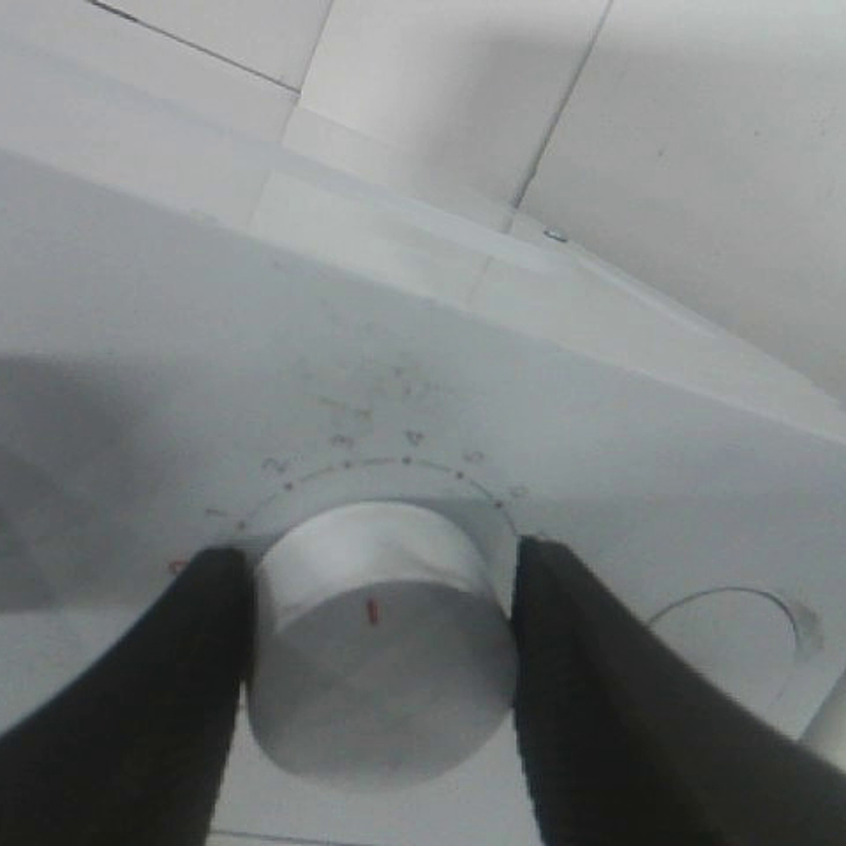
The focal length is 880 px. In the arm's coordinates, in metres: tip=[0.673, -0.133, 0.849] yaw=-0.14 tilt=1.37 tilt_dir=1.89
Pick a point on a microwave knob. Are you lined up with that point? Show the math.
Microwave knob: pixel (374, 679)
Going straight down, the gripper lands at: (375, 618)
Error right in the picture ≈ 0.001 m
Error up in the picture ≈ -0.009 m
Picture right, in the arm's axes = (cos(yaw), sin(yaw)) = (cos(-0.14), sin(-0.14)) = (0.990, -0.140)
Picture up, in the arm's axes = (-sin(yaw), cos(yaw)) = (0.140, 0.990)
Move = error right · picture right + error up · picture up = 0.001 · (0.990, -0.140) + (-0.009) · (0.140, 0.990) = (0.000, -0.009) m
New position = tip + move = (0.673, -0.133) + (0.000, -0.009) = (0.673, -0.142) m
Distance to move = √(0.000² + (-0.009)²) = 0.009 m
Lined up (within 0.02 m)? 0.009 < 0.02, so yes
